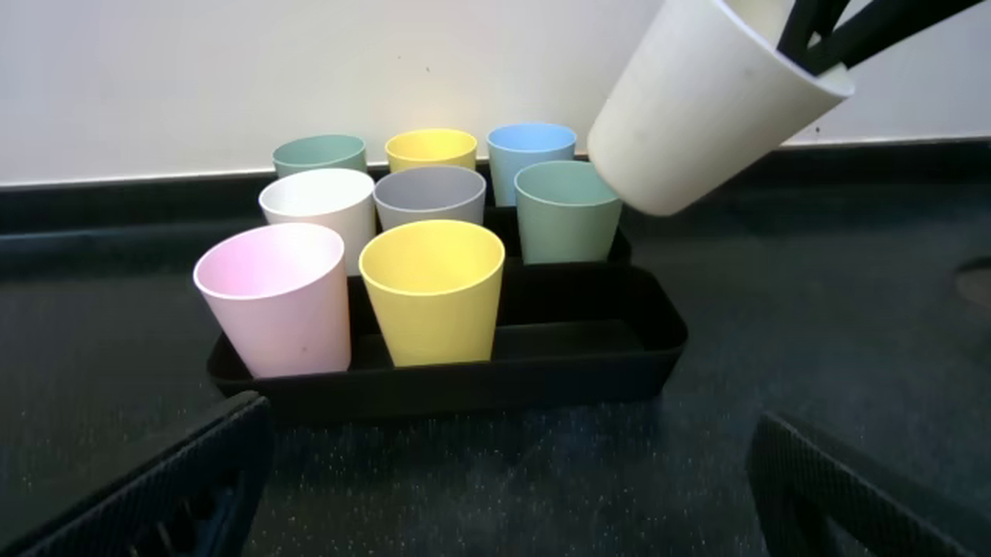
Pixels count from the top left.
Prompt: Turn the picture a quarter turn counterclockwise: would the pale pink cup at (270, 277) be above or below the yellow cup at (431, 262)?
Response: Below

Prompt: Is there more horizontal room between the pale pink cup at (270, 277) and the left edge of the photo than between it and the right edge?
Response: No

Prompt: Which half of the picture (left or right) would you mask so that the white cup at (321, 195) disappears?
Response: Left

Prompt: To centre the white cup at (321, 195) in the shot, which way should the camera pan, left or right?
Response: Left

